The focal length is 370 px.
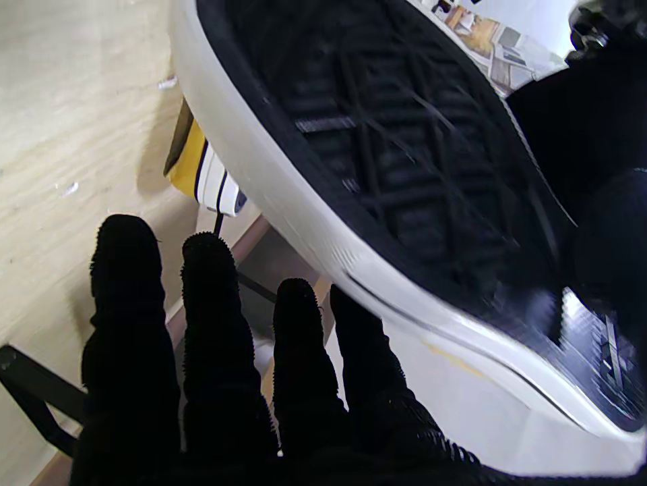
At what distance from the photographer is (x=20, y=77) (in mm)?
145

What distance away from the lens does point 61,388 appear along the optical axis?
0.699 feet

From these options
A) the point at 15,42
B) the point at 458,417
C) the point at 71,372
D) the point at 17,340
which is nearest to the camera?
the point at 15,42

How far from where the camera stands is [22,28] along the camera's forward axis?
0.14 meters

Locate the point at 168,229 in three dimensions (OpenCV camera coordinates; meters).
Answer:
(-0.161, -0.014, 0.371)

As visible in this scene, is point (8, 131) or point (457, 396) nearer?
point (8, 131)

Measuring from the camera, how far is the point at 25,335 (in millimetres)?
237

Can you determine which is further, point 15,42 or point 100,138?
point 100,138

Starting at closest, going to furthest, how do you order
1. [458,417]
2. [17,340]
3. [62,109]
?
[62,109], [17,340], [458,417]

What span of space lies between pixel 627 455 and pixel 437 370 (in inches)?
11.38

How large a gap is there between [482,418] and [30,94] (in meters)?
0.62

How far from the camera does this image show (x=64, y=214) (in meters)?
0.21

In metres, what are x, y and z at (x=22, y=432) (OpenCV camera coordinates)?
(-0.259, 0.163, 0.297)

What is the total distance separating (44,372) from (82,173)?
0.13 metres

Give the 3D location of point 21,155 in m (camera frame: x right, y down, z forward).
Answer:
(-0.144, -0.042, 0.164)

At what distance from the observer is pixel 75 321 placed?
0.29 m

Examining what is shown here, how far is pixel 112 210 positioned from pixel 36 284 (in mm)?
70

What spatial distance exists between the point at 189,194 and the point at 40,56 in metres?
0.15

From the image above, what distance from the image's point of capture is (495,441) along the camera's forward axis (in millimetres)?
530

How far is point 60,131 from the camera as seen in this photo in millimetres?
180

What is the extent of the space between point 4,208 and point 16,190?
11 millimetres

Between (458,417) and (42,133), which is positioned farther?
(458,417)

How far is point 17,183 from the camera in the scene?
0.559 feet
